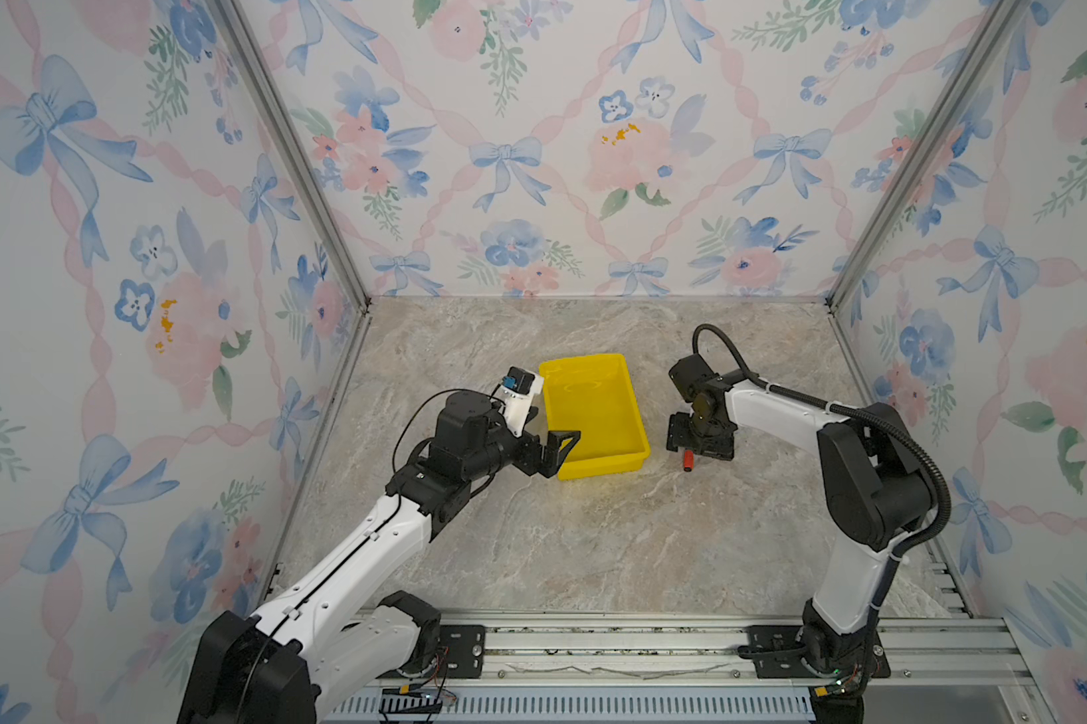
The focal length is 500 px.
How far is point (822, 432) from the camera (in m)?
0.52
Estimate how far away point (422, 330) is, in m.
1.17
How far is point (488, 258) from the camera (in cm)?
117.0
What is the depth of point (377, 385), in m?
1.07
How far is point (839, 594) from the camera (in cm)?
61.6
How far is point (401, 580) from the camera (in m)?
0.82
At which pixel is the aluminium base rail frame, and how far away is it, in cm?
(681, 639), 77.7 cm
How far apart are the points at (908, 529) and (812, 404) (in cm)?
16.1
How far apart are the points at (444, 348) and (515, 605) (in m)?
0.57
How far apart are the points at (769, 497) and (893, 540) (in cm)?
38.3
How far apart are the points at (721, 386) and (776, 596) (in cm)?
38.5
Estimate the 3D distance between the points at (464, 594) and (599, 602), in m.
0.22
